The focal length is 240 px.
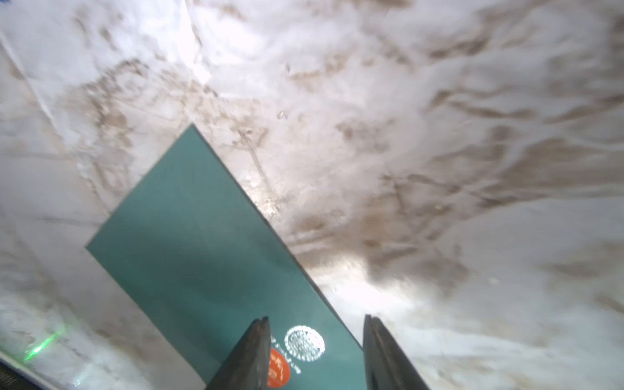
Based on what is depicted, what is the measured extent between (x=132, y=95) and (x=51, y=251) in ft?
0.412

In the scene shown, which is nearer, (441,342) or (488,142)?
(488,142)

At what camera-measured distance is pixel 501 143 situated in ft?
0.261

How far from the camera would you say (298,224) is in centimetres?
10.8

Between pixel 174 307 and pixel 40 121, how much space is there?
11.5 centimetres

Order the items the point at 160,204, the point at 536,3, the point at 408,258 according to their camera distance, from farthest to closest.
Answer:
the point at 160,204 → the point at 408,258 → the point at 536,3

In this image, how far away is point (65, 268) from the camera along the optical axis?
0.161 m

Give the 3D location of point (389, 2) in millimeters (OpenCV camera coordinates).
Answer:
(24, -57, 76)

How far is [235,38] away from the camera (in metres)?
0.091

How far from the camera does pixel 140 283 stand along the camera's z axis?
14.8 centimetres

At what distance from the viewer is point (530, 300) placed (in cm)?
9.3

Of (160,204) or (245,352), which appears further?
(160,204)

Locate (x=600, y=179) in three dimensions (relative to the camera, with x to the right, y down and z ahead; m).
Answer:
(0.092, -0.005, 0.076)

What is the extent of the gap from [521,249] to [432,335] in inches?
1.98

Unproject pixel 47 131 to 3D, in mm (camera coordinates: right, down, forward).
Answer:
(-137, -31, 129)

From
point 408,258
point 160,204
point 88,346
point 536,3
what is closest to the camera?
point 536,3

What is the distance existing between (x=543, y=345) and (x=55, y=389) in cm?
35.7

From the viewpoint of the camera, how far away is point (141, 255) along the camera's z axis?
140 millimetres

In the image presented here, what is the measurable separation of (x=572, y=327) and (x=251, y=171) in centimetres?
14.0

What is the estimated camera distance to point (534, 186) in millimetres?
81

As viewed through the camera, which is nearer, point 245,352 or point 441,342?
point 245,352

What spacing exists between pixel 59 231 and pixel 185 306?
3.52 inches

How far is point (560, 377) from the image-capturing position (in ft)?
0.327
